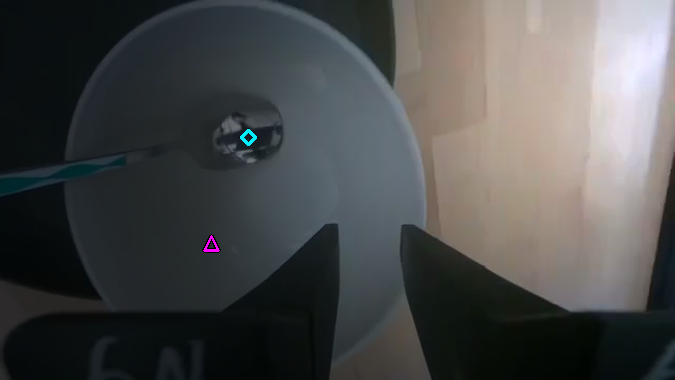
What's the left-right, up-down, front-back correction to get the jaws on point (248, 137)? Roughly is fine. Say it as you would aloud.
left six centimetres, up one centimetre, forward ten centimetres
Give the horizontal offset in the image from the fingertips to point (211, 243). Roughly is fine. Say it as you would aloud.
left eight centimetres
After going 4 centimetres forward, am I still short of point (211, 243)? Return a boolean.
true
